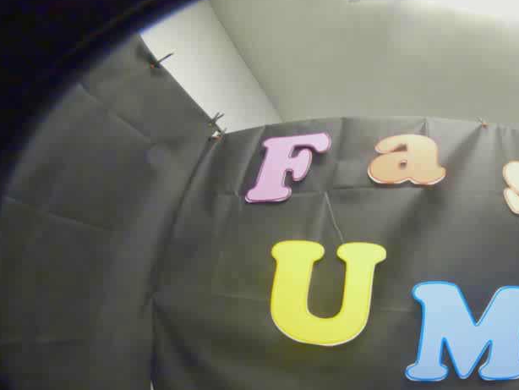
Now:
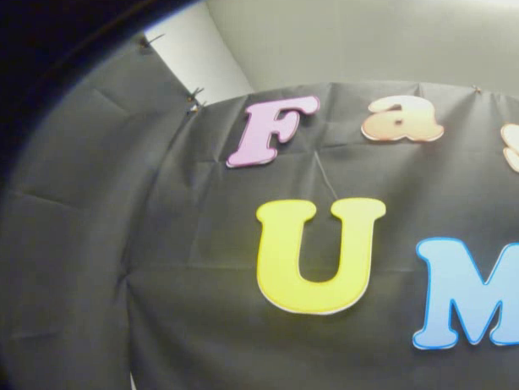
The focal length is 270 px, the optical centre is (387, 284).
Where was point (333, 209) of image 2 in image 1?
[339, 252]
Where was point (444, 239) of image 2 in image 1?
[439, 283]
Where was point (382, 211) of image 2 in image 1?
[383, 255]
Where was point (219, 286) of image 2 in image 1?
[237, 314]
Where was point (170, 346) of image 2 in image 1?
[190, 361]
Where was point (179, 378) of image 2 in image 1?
[197, 389]
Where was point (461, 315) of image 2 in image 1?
[452, 353]
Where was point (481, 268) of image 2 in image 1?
[473, 310]
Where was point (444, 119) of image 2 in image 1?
[446, 160]
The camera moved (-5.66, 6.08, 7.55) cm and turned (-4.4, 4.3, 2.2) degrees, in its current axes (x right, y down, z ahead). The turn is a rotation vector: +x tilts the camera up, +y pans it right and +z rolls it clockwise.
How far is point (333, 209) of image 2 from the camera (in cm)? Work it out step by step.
In image 1: (339, 252)
Lens distortion: too large to triangulate
Depth ≈ 67.6 cm
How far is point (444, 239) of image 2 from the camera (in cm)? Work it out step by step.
In image 1: (439, 283)
Lens distortion: too large to triangulate
Depth ≈ 67.1 cm
